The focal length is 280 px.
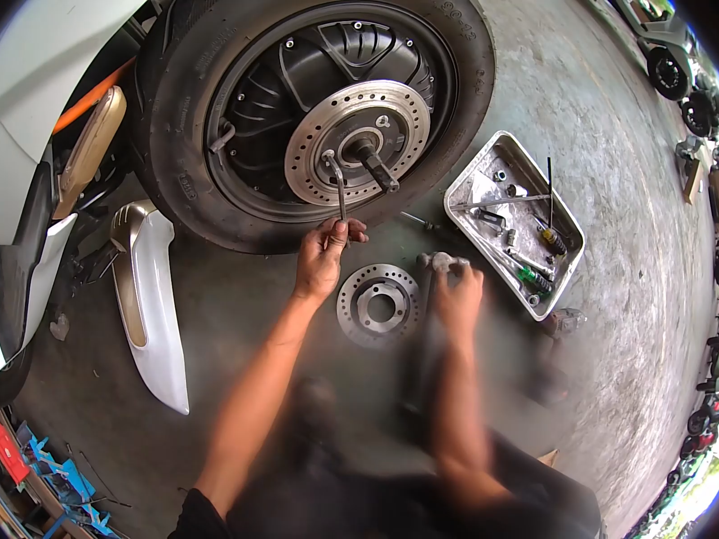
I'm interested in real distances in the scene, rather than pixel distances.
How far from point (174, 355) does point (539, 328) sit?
2.865 feet

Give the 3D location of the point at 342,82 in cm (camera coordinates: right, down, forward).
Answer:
(-1.5, -18.9, 23.2)

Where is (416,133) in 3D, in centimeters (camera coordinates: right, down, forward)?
(6.9, -16.1, 29.4)

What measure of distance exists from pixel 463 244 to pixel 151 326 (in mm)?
685

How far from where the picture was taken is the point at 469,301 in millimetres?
414

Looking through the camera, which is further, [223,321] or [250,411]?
[223,321]

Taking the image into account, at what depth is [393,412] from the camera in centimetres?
54.6

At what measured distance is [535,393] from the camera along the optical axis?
0.60 metres

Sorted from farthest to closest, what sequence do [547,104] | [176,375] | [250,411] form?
[547,104] > [176,375] > [250,411]

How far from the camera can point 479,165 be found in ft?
1.84

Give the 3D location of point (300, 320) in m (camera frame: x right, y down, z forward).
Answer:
(-0.076, 0.065, 0.345)

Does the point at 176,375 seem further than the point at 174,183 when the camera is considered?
Yes

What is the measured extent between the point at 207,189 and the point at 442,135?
0.33 metres

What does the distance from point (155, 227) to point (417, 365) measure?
25.20 inches

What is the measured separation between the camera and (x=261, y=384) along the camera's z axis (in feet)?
1.02

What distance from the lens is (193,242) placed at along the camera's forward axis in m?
0.51

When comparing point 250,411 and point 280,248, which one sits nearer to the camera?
point 250,411

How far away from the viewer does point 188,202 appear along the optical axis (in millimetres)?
247

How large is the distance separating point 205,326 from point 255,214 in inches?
13.07

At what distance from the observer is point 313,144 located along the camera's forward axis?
245 millimetres

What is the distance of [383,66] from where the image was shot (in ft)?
0.77

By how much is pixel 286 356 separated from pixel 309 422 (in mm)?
225

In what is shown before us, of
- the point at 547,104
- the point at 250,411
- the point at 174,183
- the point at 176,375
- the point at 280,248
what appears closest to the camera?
the point at 174,183
